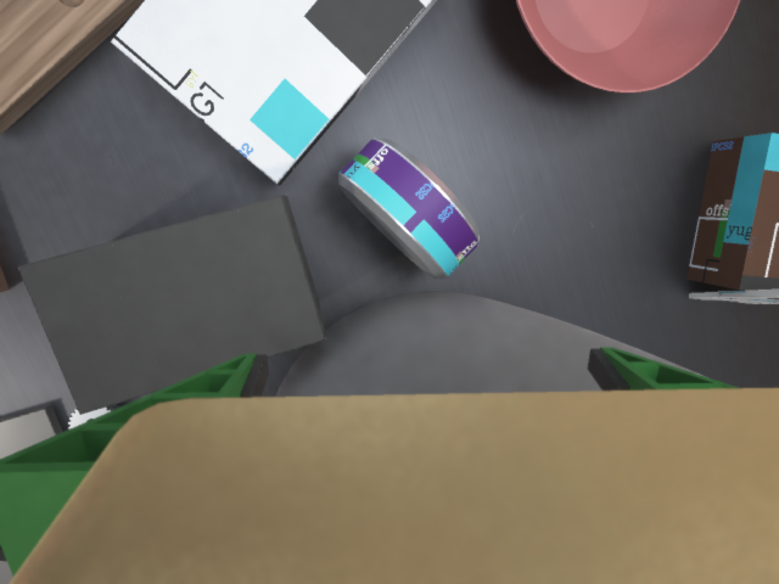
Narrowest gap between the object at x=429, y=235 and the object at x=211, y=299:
3.0 cm
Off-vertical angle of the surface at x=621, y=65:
41 degrees
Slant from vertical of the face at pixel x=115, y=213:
90 degrees
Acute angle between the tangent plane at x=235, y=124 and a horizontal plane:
0 degrees
